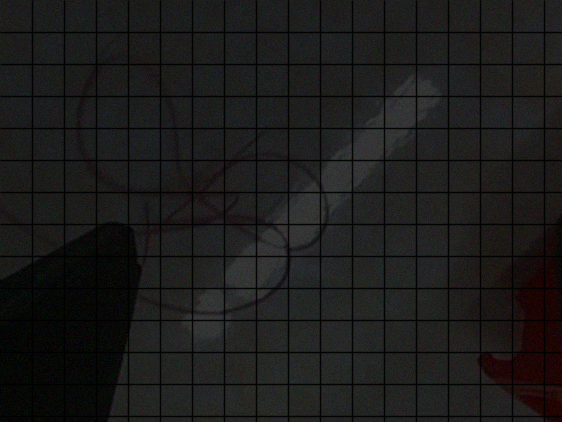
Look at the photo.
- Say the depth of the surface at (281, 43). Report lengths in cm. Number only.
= 23.7
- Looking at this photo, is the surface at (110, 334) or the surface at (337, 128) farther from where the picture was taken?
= surface at (337, 128)
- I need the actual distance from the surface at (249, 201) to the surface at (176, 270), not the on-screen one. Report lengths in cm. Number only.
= 3.6
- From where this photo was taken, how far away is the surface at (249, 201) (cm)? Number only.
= 26.0
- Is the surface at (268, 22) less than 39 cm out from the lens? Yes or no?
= Yes
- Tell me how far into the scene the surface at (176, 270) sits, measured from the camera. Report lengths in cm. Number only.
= 26.7
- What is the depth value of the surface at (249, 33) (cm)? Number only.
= 23.5
